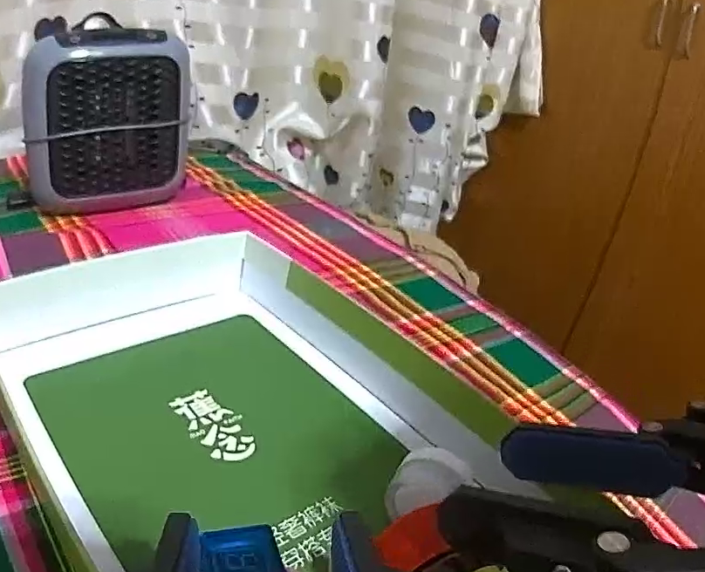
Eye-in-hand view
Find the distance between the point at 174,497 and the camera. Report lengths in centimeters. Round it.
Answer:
Around 16 cm.
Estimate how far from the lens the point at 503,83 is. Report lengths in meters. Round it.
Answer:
Roughly 0.92 m.
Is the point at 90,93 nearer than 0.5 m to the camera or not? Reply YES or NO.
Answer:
YES
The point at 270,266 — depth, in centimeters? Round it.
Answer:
Estimated at 27 cm.
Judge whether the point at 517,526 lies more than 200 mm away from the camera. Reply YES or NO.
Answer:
NO
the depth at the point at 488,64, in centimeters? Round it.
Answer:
The depth is 90 cm.
